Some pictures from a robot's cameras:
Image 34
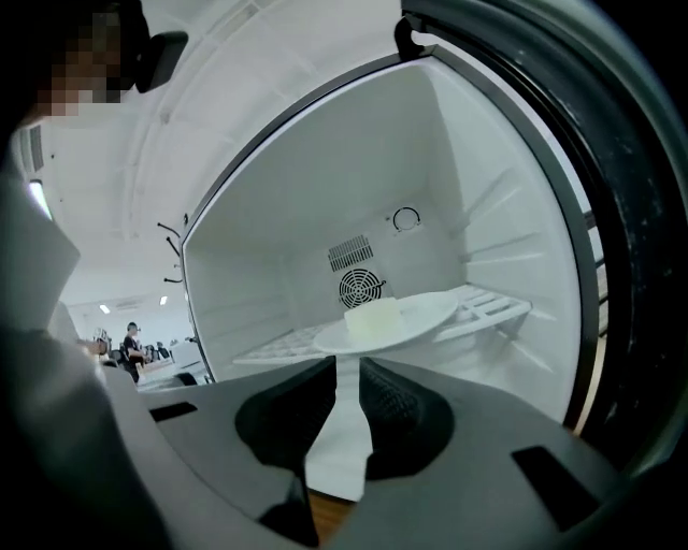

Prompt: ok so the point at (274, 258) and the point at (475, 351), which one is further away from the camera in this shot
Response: the point at (274, 258)

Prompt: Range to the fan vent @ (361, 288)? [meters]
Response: around 0.325 meters

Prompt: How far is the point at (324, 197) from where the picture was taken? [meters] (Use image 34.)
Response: around 0.246 meters

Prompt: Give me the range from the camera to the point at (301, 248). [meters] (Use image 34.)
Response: around 0.376 meters

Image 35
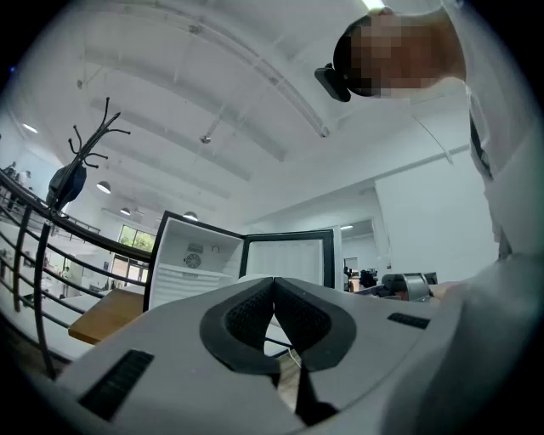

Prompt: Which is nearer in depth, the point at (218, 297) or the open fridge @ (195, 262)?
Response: the point at (218, 297)

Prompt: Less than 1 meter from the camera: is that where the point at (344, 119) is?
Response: no

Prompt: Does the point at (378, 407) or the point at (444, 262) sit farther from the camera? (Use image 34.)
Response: the point at (444, 262)

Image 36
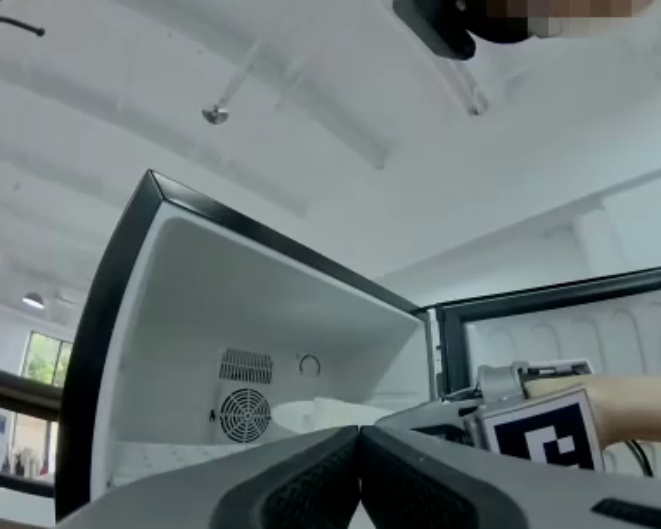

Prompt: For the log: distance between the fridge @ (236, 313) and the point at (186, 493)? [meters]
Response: around 0.347 meters

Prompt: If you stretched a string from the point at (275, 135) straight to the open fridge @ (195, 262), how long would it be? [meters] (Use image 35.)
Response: around 3.318 meters

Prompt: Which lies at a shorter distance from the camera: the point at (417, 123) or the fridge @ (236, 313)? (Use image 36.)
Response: the fridge @ (236, 313)

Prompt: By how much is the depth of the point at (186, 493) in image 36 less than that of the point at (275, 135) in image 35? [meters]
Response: 2.925 meters

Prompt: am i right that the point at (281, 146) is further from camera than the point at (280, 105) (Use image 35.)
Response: yes

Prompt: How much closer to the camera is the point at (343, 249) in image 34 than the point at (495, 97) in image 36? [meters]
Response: 2.019 meters

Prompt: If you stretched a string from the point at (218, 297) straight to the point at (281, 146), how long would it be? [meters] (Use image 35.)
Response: around 3.795 meters

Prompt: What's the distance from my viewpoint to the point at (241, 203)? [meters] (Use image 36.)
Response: around 4.161 meters

